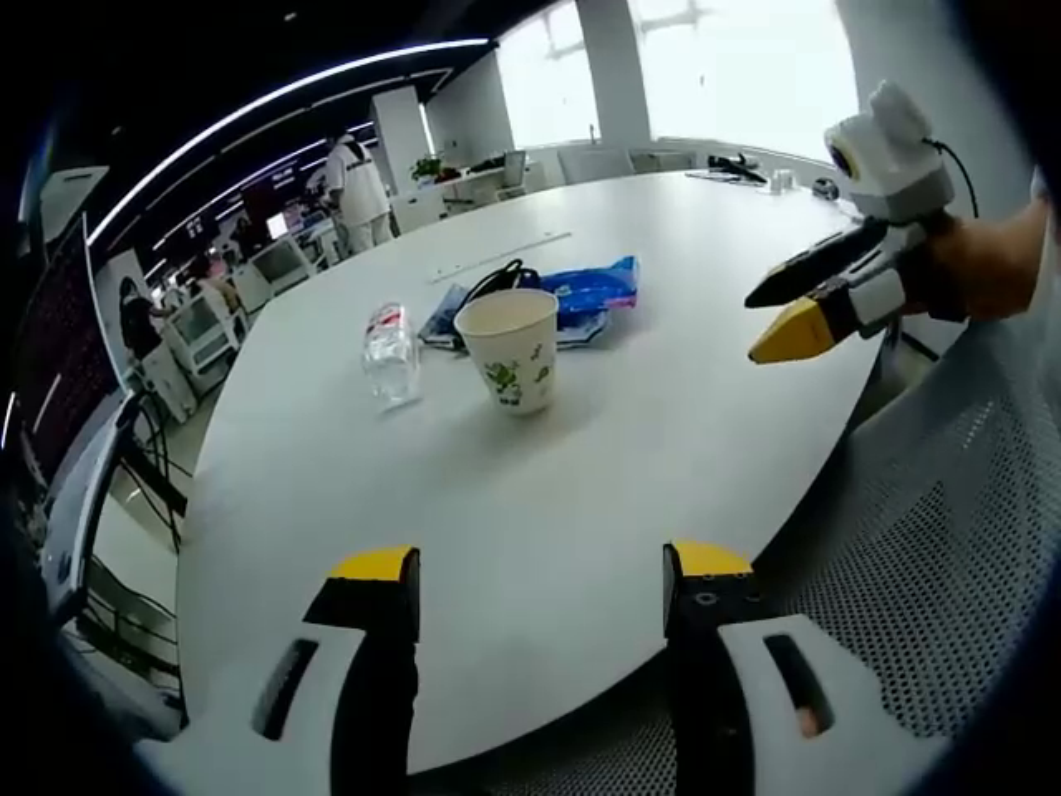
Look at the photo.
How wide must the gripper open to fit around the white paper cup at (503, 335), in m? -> 0.060 meters
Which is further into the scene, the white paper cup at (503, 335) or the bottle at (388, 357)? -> The bottle
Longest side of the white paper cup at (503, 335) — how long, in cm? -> 9.1 centimeters
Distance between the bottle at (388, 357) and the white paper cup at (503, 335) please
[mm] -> 133 millimeters
